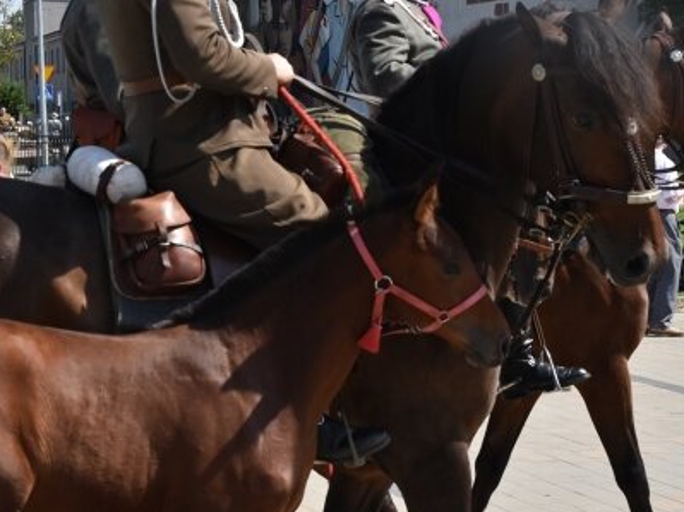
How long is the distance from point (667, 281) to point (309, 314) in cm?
1119

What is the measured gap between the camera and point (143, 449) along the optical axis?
4145mm

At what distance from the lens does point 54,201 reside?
5.35 metres

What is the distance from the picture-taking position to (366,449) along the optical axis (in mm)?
5160

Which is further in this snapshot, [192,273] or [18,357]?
[192,273]

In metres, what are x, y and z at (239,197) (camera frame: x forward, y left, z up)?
(5.20, 0.33, 0.19)

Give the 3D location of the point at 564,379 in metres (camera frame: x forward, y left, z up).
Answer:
(6.70, -0.91, -0.50)

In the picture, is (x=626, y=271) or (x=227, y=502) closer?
(x=227, y=502)

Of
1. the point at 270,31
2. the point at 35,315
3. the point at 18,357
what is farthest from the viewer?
the point at 270,31

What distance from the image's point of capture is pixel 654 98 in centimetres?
567

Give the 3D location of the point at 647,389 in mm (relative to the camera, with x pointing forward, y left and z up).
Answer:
(12823, -2372, -1039)

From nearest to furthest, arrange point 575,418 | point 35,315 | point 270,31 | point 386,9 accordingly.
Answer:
point 35,315 → point 386,9 → point 575,418 → point 270,31

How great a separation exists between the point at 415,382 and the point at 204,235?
0.85 meters

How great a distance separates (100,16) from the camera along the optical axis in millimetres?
5361

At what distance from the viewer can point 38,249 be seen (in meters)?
5.19

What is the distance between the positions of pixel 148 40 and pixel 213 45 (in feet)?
0.85

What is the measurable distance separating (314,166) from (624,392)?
89.3 inches

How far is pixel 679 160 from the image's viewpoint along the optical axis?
304 inches

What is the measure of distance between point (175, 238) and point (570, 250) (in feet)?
6.25

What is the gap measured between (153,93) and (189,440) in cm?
148

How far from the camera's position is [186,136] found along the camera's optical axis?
525cm

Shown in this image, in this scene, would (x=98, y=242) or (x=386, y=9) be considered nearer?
(x=98, y=242)

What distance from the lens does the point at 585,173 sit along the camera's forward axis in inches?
220
